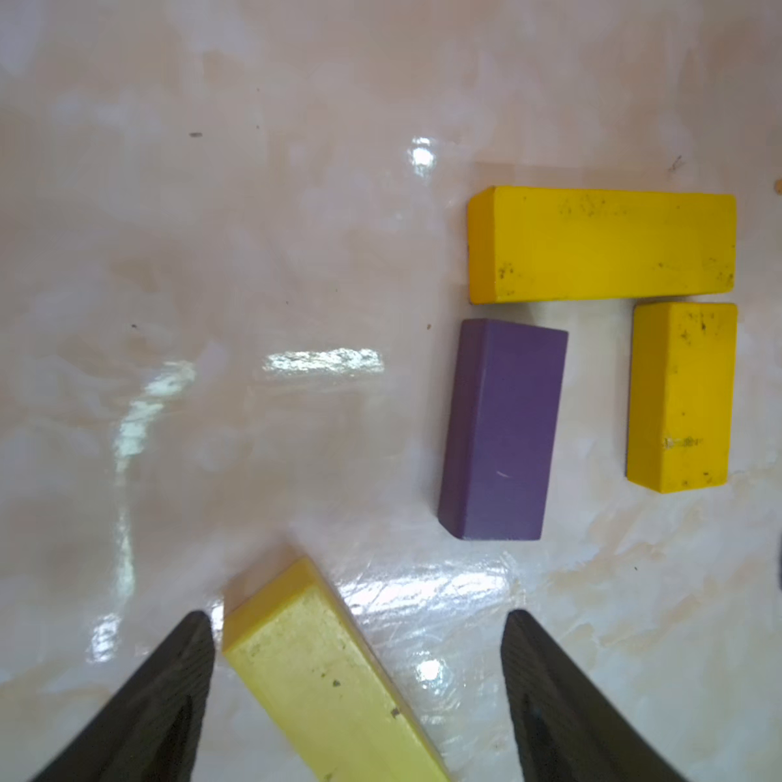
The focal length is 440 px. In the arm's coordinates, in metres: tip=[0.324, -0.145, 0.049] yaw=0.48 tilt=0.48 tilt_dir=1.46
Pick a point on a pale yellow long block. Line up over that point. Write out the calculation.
Pale yellow long block: at (333, 676)
Where the gripper would land: (329, 555)
Offset right in the picture: about -0.002 m
Offset up in the picture: about -0.025 m
Picture right, in the arm's axes = (cos(yaw), sin(yaw)) = (cos(0.48), sin(0.48)) = (0.887, 0.462)
Picture up, in the arm's axes = (-sin(yaw), cos(yaw)) = (-0.462, 0.887)
Move = offset right * picture right + offset up * picture up = -0.002 * (0.887, 0.462) + (-0.025) * (-0.462, 0.887) = (0.010, -0.023) m
Target = tip + move = (0.324, -0.145) + (0.010, -0.023) = (0.334, -0.168) m
Distance to move = sqrt(0.010^2 + (-0.023)^2) = 0.025 m
Lined up already (within 0.02 m)? 0.025 >= 0.02, so no
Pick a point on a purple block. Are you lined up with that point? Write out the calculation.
Purple block: at (502, 431)
Where the gripper would land: (329, 555)
Offset right in the picture: about 0.048 m
Offset up in the picture: about 0.036 m
Picture right, in the arm's axes = (cos(yaw), sin(yaw)) = (cos(0.48), sin(0.48)) = (0.887, 0.462)
Picture up, in the arm's axes = (-sin(yaw), cos(yaw)) = (-0.462, 0.887)
Move = offset right * picture right + offset up * picture up = 0.048 * (0.887, 0.462) + 0.036 * (-0.462, 0.887) = (0.026, 0.054) m
Target = tip + move = (0.324, -0.145) + (0.026, 0.054) = (0.350, -0.091) m
Distance to move = sqrt(0.026^2 + 0.054^2) = 0.060 m
Lined up (within 0.02 m)? 0.060 >= 0.02, so no
